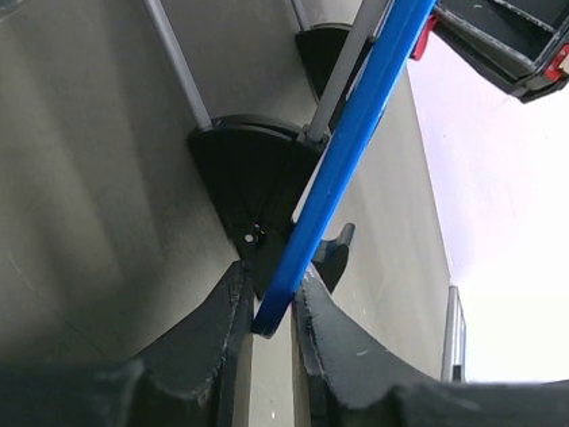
For this image, determine the depth of the spot at pixel (399, 272). The distance from the camera to the spot at pixel (399, 272) comes out to 46.1 cm.
For this image, determine the depth of the spot at pixel (439, 131). The distance from the camera to the spot at pixel (439, 131) comes out to 80.5 cm.
For this image, determine the depth of the spot at pixel (404, 254). The distance from the camera to the spot at pixel (404, 254) comes out to 50.5 cm.
